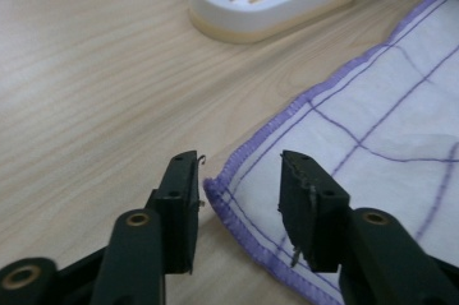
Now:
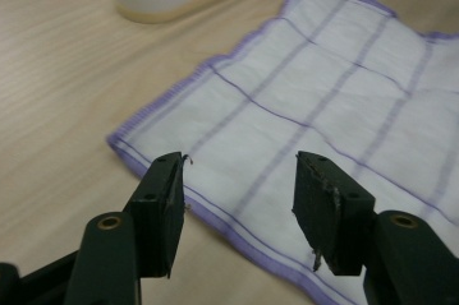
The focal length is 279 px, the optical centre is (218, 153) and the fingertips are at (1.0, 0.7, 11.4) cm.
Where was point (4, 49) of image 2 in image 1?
[60, 64]
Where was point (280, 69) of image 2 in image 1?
[394, 107]
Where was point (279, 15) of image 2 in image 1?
[389, 42]
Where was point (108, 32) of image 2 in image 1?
[184, 51]
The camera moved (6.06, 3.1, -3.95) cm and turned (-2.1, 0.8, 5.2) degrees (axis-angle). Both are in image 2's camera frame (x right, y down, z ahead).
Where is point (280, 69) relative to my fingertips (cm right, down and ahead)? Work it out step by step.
Same point in image 1: (394, 107)
Lens distortion: small
Corrected for the turn = (394, 107) rotated by (2.1, -0.8, -5.2) degrees = (385, 81)
Disparity in x = 385 − 280 = 105 px
Pixels from centre = 385 − 218 = 167 px
Depth = (focal length × move right − pixels from centre × move ahead) / disparity = (279 × 6.06 − 167 × (-3.95)) / 105 = (1690.74 − (-659.65)) / 105 = 2350.39 / 105 = 22.4 cm
Right of the camera = (x − centre x) × depth / focal length = (280 − 218) × 22.4 / 279 = 5.0 cm
Down from the camera = (y − centre y) × depth / focal length = (69 − 153) × 22.4 / 279 = -6.7 cm
Offset = (right, down, depth) − fingertips = (5.0, -6.7, 22.4) − (1.0, 0.7, 11.4) = (4.0, -7.4, 11.0) cm
If I closed now, would that point be between the fingertips? no
